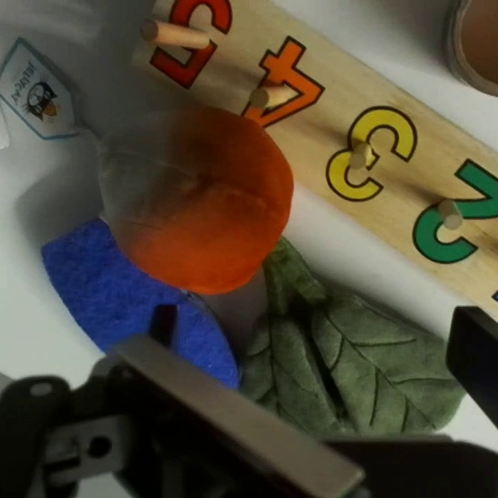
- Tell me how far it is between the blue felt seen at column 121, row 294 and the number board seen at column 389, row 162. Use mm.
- Just about 146 mm.
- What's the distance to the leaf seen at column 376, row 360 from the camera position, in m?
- It's 0.230 m away.
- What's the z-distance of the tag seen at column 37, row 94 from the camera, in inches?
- I'd estimate 10.1 in.
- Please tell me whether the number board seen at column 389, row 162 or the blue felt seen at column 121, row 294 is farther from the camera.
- The blue felt, by depth.
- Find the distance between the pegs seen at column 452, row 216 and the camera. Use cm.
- The depth is 19.1 cm.
